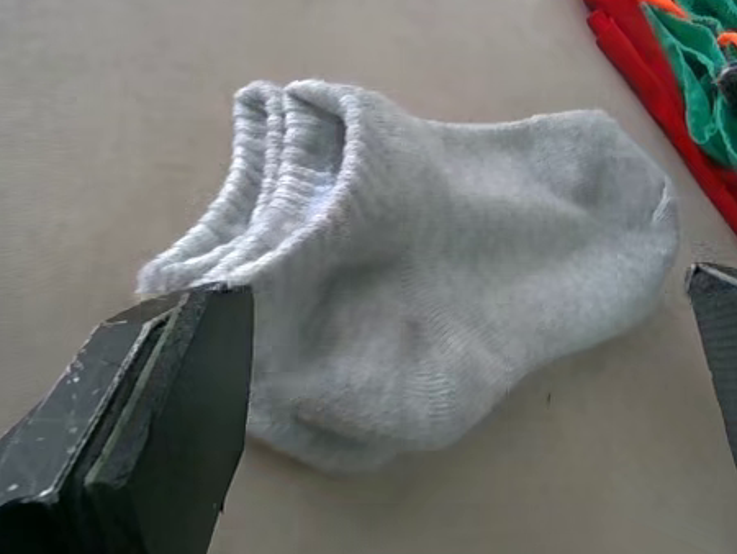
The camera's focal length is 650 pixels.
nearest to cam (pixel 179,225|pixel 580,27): pixel 179,225
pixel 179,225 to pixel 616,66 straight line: 28 centimeters
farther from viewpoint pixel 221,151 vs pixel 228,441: pixel 221,151
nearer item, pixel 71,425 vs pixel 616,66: pixel 71,425
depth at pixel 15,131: 11 centimeters
